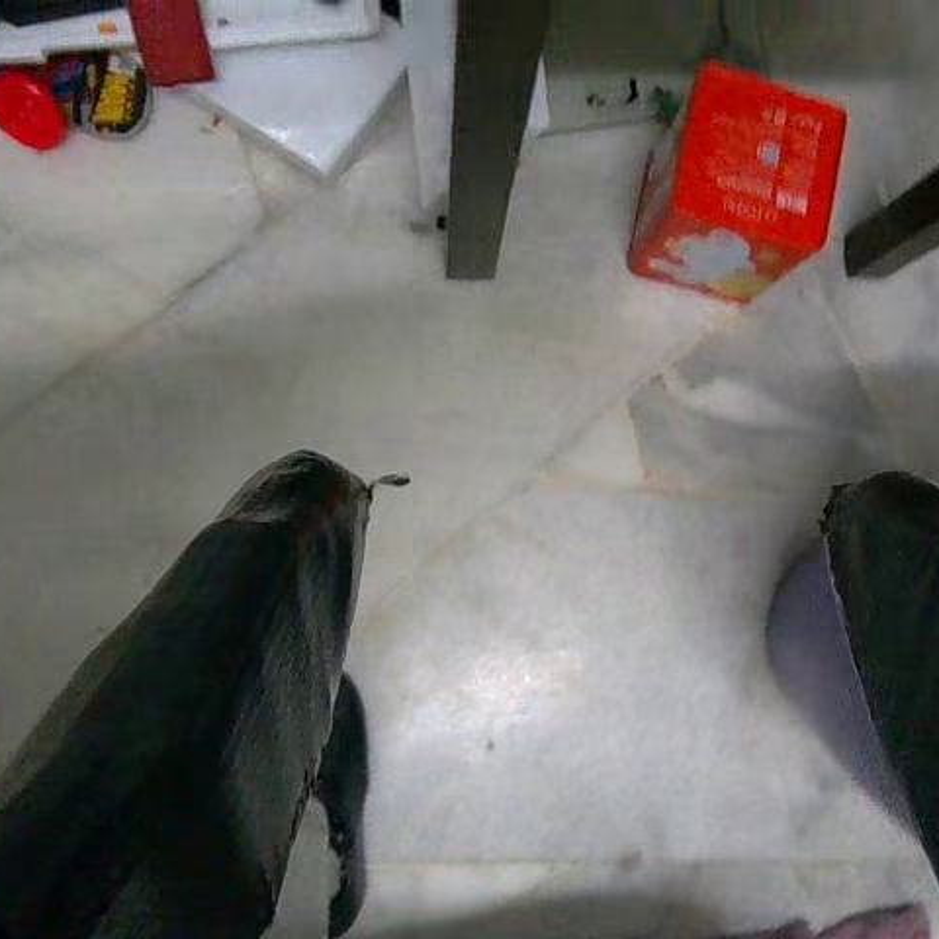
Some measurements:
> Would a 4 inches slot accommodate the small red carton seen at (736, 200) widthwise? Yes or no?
no
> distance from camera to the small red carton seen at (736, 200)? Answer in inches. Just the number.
21.3
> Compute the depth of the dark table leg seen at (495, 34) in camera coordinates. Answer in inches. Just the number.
13.0
